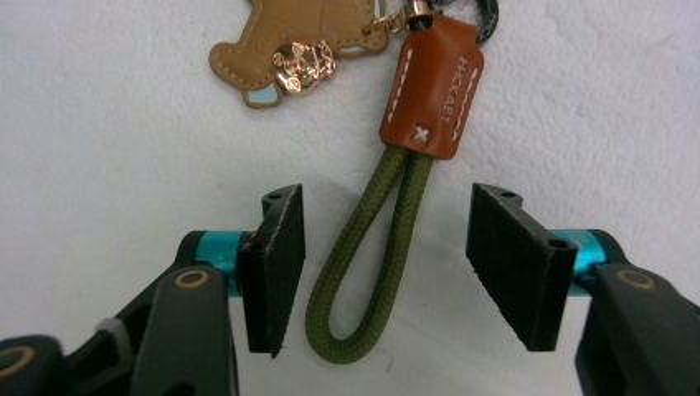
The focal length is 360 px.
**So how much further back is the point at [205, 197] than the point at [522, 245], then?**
~0.045 m

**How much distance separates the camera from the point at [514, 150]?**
~0.111 m

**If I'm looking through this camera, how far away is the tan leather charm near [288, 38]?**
~0.110 m

